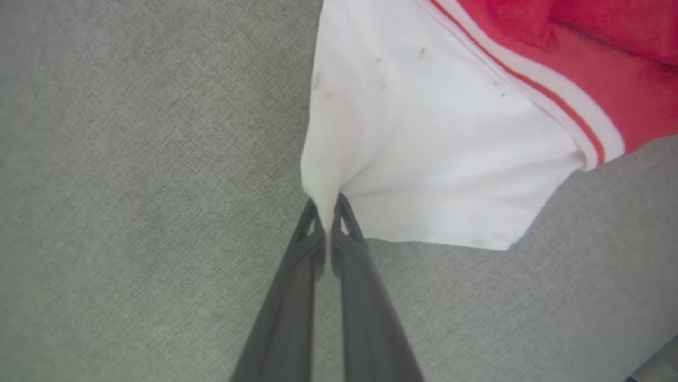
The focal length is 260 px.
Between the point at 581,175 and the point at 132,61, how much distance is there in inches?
9.39

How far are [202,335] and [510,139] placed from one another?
18.9 cm

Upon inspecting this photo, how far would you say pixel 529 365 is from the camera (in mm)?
152

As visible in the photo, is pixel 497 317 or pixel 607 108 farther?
pixel 497 317

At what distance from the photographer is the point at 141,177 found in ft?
0.425

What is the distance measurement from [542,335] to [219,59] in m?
0.236

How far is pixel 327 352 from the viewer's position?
140mm

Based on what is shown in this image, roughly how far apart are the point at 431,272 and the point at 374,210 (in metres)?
0.046

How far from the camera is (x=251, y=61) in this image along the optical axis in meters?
0.123

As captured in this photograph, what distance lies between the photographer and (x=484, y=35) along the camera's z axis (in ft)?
0.380

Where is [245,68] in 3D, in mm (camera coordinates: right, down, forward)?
(-44, -55, 124)

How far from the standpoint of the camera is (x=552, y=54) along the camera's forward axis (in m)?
0.116

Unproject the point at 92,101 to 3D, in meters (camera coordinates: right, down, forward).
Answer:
(-0.126, -0.041, 0.128)

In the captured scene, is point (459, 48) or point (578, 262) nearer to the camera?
point (459, 48)

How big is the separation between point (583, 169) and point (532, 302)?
7.7 centimetres

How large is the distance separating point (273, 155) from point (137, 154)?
0.070 m

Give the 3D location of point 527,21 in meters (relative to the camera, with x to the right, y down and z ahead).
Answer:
(0.083, -0.070, 0.108)

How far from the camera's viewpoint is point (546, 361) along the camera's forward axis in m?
0.153

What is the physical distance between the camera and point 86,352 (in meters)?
0.140

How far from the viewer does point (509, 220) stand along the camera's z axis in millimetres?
131
